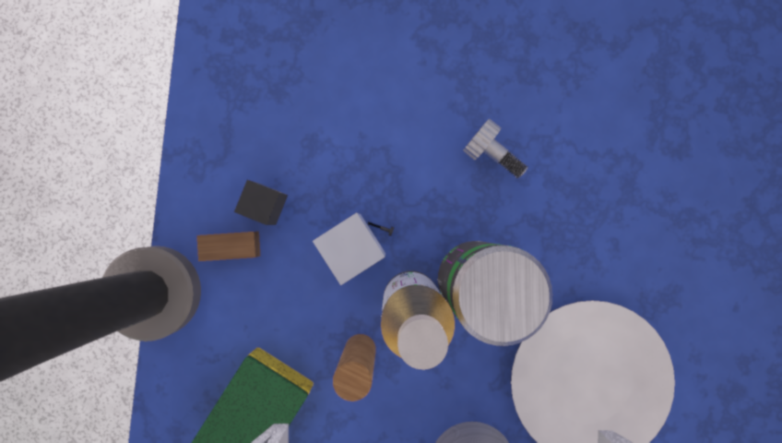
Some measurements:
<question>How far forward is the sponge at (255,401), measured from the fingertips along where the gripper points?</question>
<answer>239 millimeters</answer>
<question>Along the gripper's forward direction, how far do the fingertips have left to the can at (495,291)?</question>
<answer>161 millimeters</answer>
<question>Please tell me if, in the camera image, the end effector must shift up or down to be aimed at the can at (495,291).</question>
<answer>up</answer>
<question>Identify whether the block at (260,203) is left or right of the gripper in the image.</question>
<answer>left</answer>
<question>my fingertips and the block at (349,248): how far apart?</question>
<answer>238 millimeters</answer>
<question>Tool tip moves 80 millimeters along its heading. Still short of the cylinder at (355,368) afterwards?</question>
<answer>yes</answer>
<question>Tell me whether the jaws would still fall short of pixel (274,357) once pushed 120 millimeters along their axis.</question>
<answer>yes</answer>
